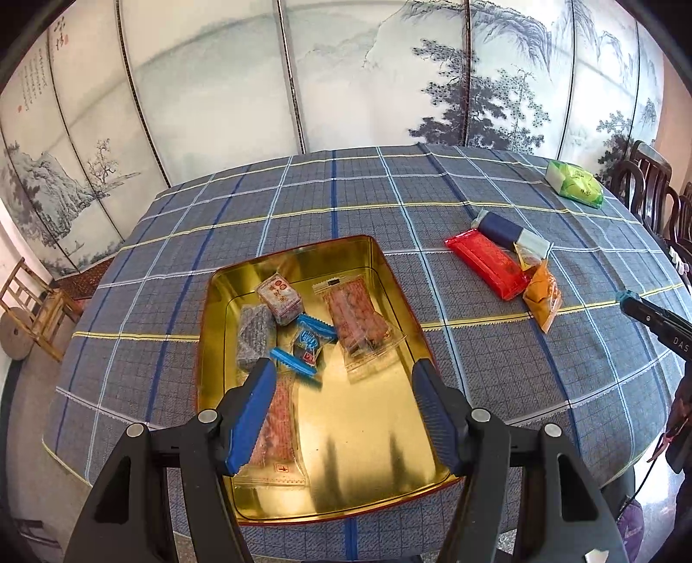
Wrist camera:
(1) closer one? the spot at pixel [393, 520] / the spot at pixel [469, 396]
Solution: The spot at pixel [393, 520]
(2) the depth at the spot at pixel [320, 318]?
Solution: About 265 mm
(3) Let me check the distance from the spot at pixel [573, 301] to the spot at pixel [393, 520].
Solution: About 314 mm
